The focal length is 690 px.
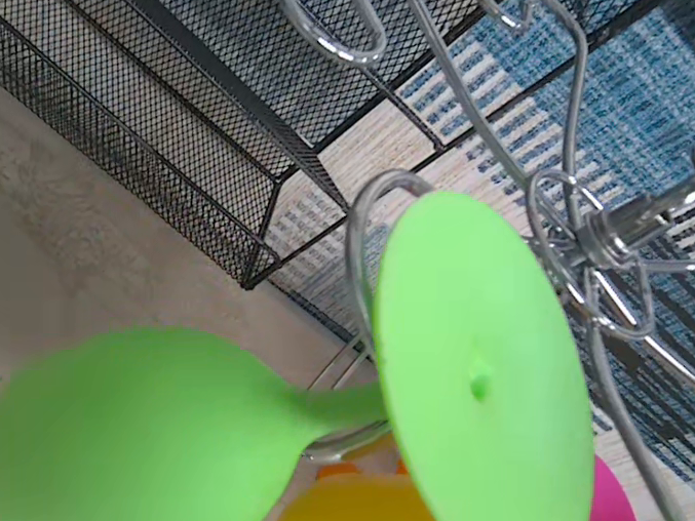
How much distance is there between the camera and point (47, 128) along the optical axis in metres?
0.541

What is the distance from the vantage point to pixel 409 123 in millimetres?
585

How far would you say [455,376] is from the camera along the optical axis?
0.469ft

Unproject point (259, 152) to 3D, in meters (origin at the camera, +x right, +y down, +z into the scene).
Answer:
(-0.075, -0.081, 0.572)

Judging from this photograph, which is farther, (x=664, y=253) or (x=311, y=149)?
(x=664, y=253)

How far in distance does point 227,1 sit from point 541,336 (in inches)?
16.72

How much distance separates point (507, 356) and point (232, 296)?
47.6cm

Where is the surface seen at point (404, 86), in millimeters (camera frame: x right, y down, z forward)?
(34, -120, 568)

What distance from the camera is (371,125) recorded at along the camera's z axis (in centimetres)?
58.8

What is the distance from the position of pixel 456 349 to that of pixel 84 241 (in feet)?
1.417

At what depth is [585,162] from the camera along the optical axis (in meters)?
0.602

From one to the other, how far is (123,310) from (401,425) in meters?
0.420

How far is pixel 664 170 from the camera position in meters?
0.605

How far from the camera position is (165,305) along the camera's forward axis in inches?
21.50

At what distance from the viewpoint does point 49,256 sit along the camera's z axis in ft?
1.577

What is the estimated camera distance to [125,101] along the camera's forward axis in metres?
0.537

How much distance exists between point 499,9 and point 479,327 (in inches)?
16.18

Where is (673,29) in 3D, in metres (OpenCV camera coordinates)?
(0.193, -0.133, 0.536)

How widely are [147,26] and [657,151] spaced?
382 mm
